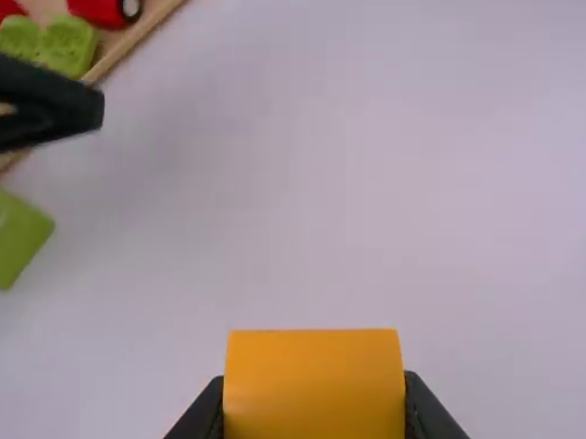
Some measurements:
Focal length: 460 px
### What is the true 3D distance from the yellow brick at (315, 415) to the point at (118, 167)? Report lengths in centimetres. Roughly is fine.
32

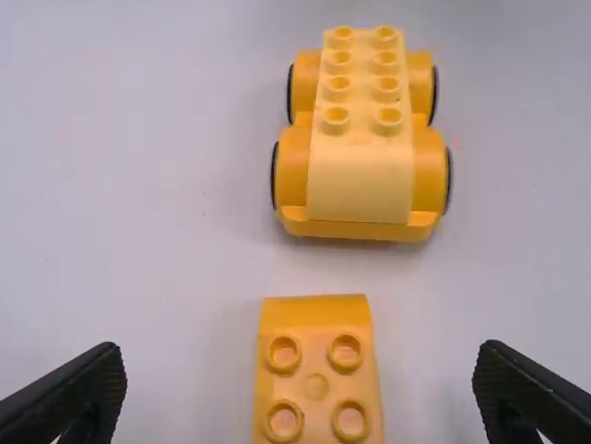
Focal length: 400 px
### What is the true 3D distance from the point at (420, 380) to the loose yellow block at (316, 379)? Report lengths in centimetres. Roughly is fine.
4

